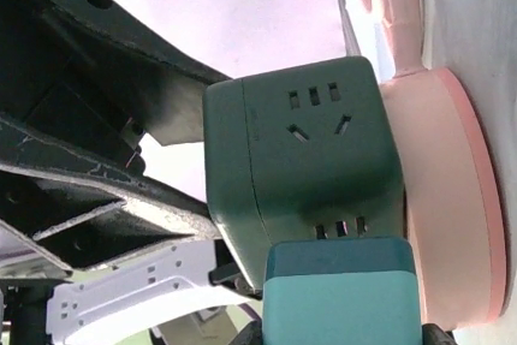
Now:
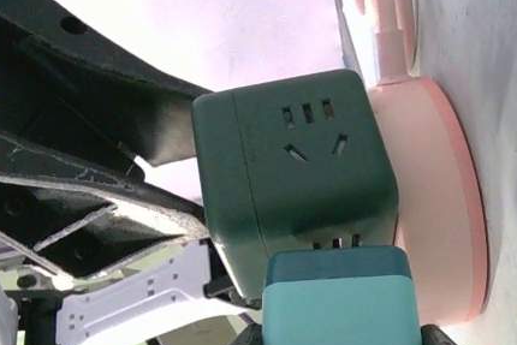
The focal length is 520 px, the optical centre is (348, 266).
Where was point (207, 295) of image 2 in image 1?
[212, 282]
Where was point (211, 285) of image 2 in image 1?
[216, 272]
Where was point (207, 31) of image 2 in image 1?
[211, 27]
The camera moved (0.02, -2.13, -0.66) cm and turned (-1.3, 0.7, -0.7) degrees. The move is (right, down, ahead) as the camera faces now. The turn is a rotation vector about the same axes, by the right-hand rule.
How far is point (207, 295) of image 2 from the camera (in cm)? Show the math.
Match in image 1: (212, 282)
Lens distortion: small
With the camera's turn undone = (212, 282) rotated by (1.3, -0.7, 0.7) degrees = (205, 269)
Parallax in y = 269 - 295 = -26 px
Pixels from centre = 269 - 266 = 3 px
Depth = (focal length * move down - pixels from centre * move ahead) / parallax = (520 * (-2.13) - 3 * (-0.66)) / (-26) = (-1107.6 - (-1.98)) / (-26) = -1105.62 / (-26) = 42.5 cm
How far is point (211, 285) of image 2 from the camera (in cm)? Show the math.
Match in image 1: (216, 272)
Lens distortion: small
With the camera's turn undone = (216, 272) rotated by (1.3, -0.7, 0.7) degrees = (209, 259)
Parallax in y = 259 - 285 = -26 px
Pixels from centre = 259 - 266 = -7 px
Depth = (focal length * move down - pixels from centre * move ahead) / parallax = (520 * (-2.13) - (-7) * (-0.66)) / (-26) = (-1107.6 - 4.62) / (-26) = -1112.22 / (-26) = 42.8 cm
